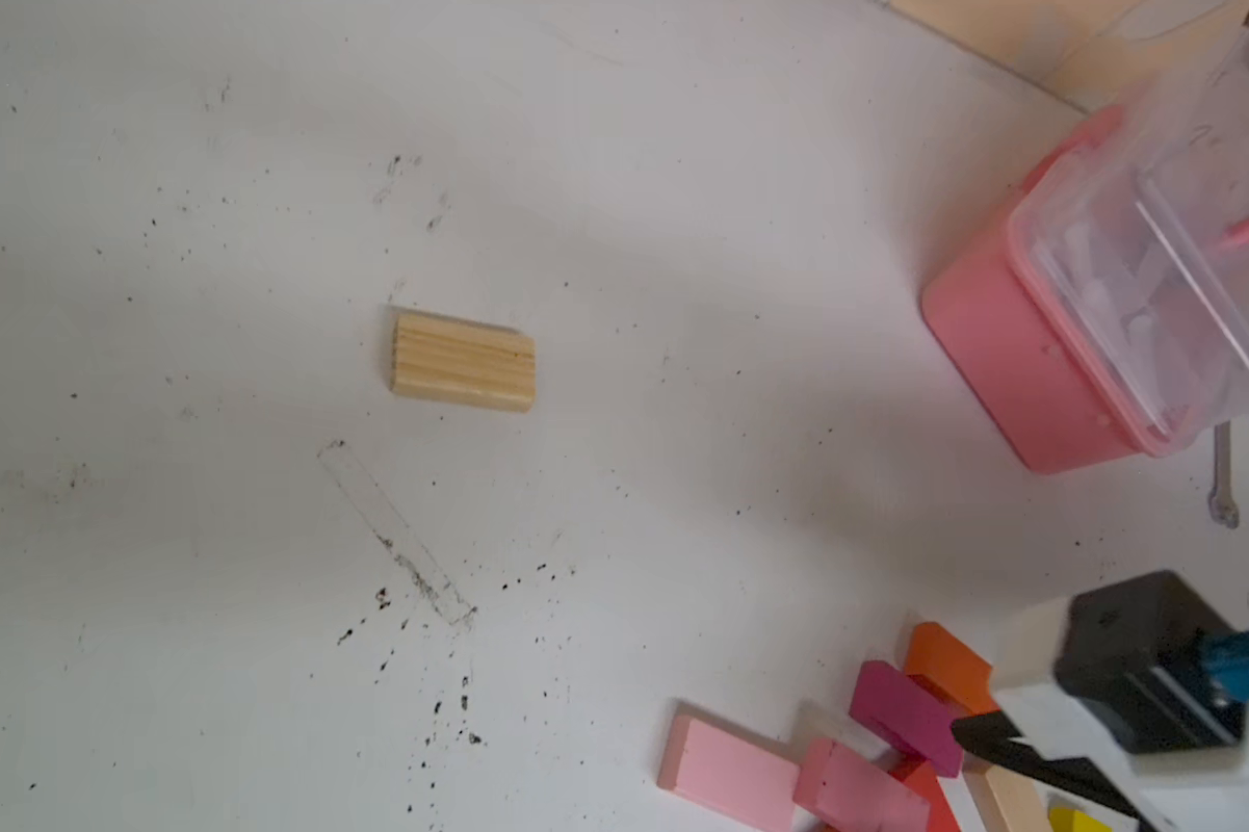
**Question:** Quick question, how long is the wood block near 461,362?
A: 0.085 m B: 0.059 m
**Answer:** B

**Question:** How broad is the wood block near 461,362?
A: 0.034 m B: 0.060 m
**Answer:** A

**Question:** Tell me how far into the scene the pale pink block near 718,770 sits, measured from the camera.
A: 0.609 m B: 0.293 m C: 0.141 m
**Answer:** B

**Question:** Depth reading at the wood block near 461,362?
A: 0.206 m B: 0.145 m C: 0.292 m
**Answer:** C

